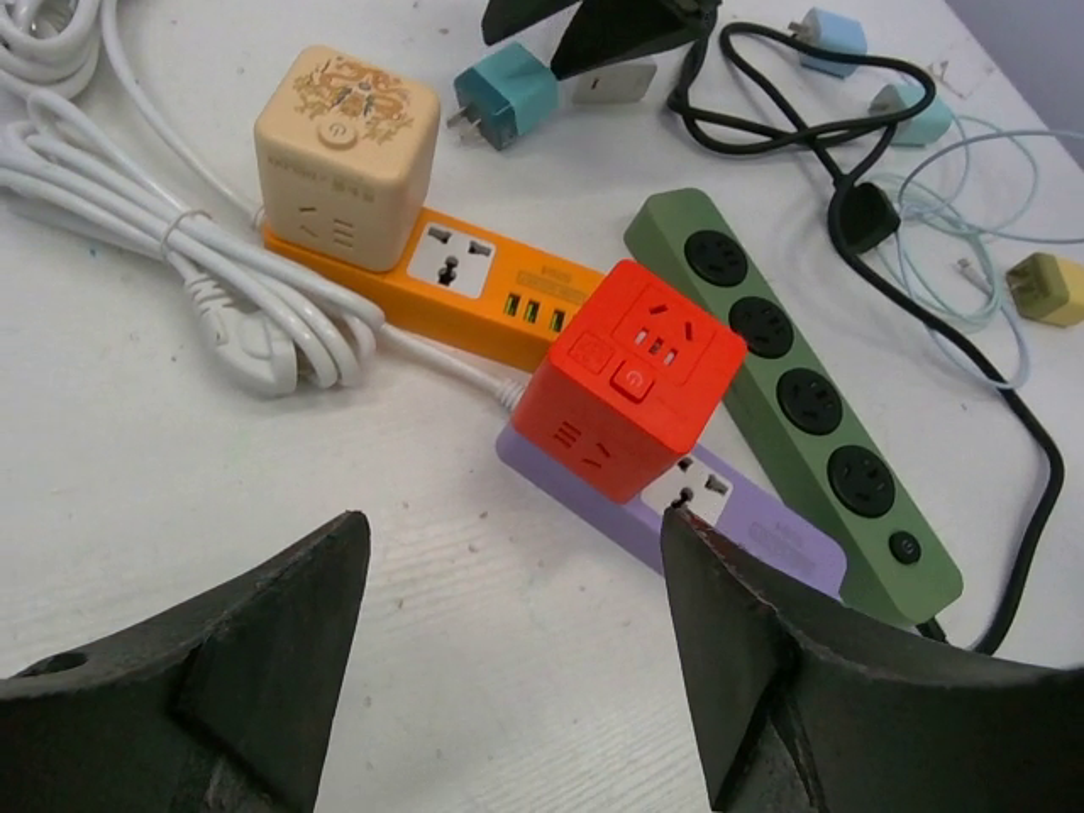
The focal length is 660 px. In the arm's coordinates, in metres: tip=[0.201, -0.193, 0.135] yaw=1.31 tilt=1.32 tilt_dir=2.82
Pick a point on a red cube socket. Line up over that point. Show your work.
Red cube socket: pixel (622, 397)
Going straight down, the gripper lands at: (445, 617)
Error right in the picture ≈ 0.044 m
Error up in the picture ≈ 0.058 m
Picture right, in the arm's axes = (cos(yaw), sin(yaw)) = (cos(1.31), sin(1.31)) = (0.258, 0.966)
Picture up, in the arm's axes = (-sin(yaw), cos(yaw)) = (-0.966, 0.258)
Move = error right × picture right + error up × picture up = 0.044 × (0.258, 0.966) + 0.058 × (-0.966, 0.258) = (-0.045, 0.057) m
Target = tip + move = (0.201, -0.193) + (-0.045, 0.057) = (0.156, -0.136) m
Distance to move = √((-0.045)² + 0.057²) = 0.073 m
Lined up before the move (within 0.02 m)? 0.073 ≥ 0.02, so no
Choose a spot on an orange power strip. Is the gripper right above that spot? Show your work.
Orange power strip: pixel (471, 288)
Going straight down, the gripper lands at: (445, 617)
Error right in the picture ≈ -0.001 m
Error up in the picture ≈ 0.136 m
Picture right, in the arm's axes = (cos(yaw), sin(yaw)) = (cos(1.31), sin(1.31)) = (0.258, 0.966)
Picture up, in the arm's axes = (-sin(yaw), cos(yaw)) = (-0.966, 0.258)
Move = error right × picture right + error up × picture up = -0.001 × (0.258, 0.966) + 0.136 × (-0.966, 0.258) = (-0.132, 0.034) m
Target = tip + move = (0.201, -0.193) + (-0.132, 0.034) = (0.069, -0.159) m
Distance to move = √((-0.132)² + 0.034²) = 0.136 m
Lined up (within 0.02 m)? 0.136 ≥ 0.02, so no
